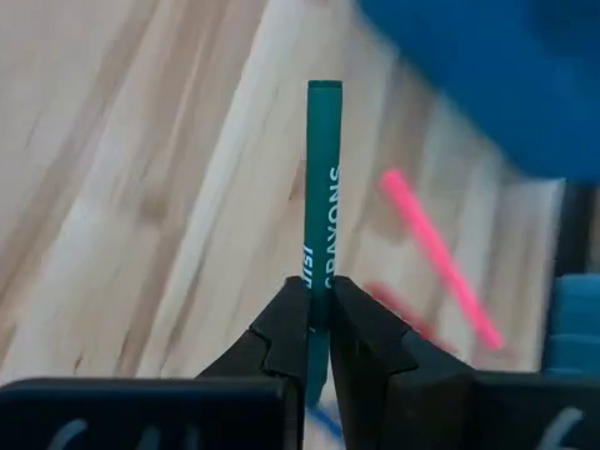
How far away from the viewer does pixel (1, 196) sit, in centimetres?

It's roughly 13.2 cm from the lens.

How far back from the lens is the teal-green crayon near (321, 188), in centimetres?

Estimated at 8.9 cm.

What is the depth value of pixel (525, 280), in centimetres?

Maybe 33.1 cm.

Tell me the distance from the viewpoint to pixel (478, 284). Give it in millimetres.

Depth: 292 mm.

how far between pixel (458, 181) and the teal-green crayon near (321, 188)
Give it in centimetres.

~22.4 cm

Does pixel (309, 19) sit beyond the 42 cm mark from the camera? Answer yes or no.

No

